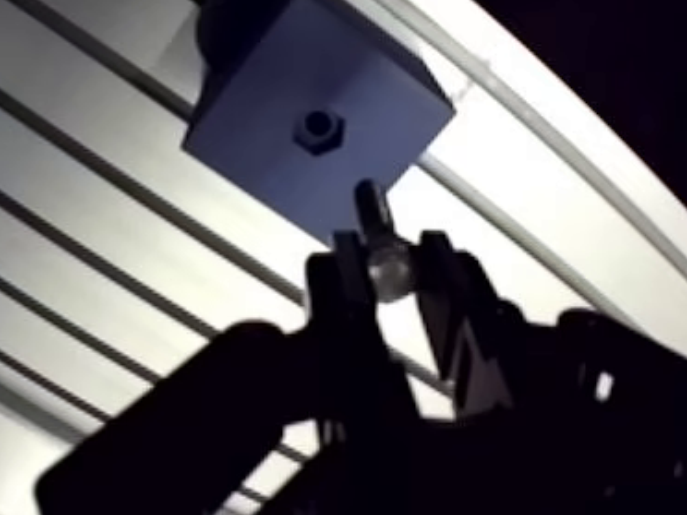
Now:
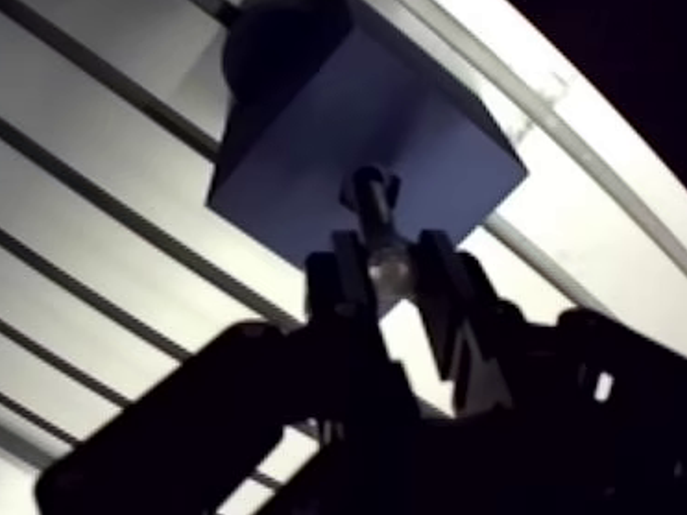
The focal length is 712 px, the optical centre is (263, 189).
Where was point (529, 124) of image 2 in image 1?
[469, 83]
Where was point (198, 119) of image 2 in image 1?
[177, 87]
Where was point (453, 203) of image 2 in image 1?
[389, 142]
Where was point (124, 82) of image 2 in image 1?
[112, 57]
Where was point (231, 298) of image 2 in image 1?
[211, 250]
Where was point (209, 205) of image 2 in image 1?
[183, 147]
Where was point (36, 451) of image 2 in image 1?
[37, 409]
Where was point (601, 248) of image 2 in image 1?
[546, 198]
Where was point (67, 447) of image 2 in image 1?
[65, 404]
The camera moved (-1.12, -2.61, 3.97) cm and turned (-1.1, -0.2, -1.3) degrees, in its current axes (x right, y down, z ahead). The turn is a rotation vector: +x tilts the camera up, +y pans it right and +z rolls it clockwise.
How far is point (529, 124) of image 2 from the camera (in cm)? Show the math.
Match in image 1: (469, 83)
Lens distortion: too large to triangulate
Estimated depth ~ 28.0 cm
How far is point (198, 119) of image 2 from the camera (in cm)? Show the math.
Match in image 1: (177, 87)
Lens distortion: small
Corrected for the turn = (177, 87) rotated by (1.1, 0.2, 1.3) degrees = (182, 71)
Disparity in y = 71 - 119 = -48 px
Pixels from centre = 71 - 189 = -118 px
Depth = (focal length * move down - pixels from centre * move ahead) / disparity = (712 * (-2.61) - (-118) * 3.97) / (-48) = (-1858.32 - (-468.46)) / (-48) = -1389.86 / (-48) = 29.0 cm
